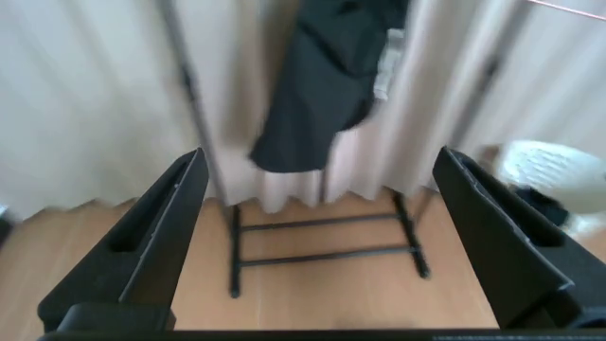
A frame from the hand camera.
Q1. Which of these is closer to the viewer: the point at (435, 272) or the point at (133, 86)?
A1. the point at (133, 86)

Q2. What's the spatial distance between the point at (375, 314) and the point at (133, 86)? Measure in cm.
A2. 112.2 centimetres

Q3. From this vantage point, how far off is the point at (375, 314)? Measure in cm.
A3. 112.1 centimetres

